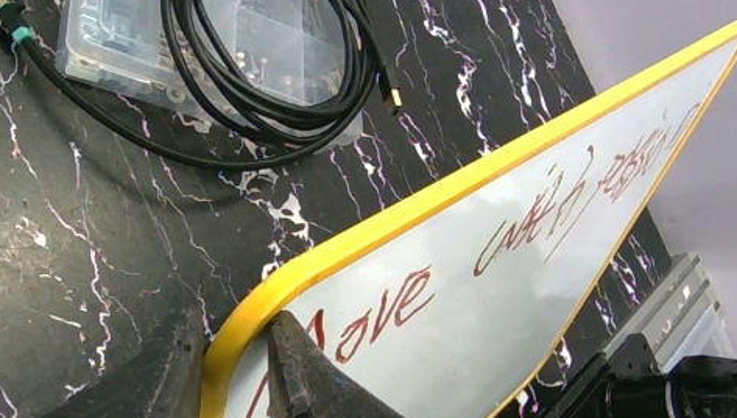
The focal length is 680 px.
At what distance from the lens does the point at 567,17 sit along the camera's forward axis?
0.82 m

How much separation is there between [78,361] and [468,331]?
19.4 centimetres

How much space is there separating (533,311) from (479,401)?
60 mm

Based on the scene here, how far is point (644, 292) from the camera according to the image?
76.9 centimetres

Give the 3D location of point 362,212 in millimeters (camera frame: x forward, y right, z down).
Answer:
(501, -6, 3)

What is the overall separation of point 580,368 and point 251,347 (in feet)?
1.84

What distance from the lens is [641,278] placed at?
2.529 ft

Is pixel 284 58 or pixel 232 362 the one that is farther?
pixel 284 58

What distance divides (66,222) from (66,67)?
0.08m

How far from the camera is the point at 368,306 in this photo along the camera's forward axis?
0.18 m

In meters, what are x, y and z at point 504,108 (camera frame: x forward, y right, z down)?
(0.676, 0.124, -0.095)

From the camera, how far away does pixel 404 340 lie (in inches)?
8.72

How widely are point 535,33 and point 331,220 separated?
39.6 centimetres

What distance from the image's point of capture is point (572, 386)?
61.9 cm

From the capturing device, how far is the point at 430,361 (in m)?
0.26

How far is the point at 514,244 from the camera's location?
25.9 cm

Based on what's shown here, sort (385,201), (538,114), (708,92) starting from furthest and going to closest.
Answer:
(538,114) > (385,201) > (708,92)

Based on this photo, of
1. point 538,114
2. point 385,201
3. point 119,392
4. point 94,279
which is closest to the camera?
point 119,392

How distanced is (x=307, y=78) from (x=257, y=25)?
0.05 meters

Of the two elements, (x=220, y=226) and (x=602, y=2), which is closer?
(x=220, y=226)

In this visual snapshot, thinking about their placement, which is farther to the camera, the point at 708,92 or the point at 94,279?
the point at 708,92

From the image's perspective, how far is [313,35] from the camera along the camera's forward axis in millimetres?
455

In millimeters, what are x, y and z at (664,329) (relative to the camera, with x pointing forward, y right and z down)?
(766, 305, 128)
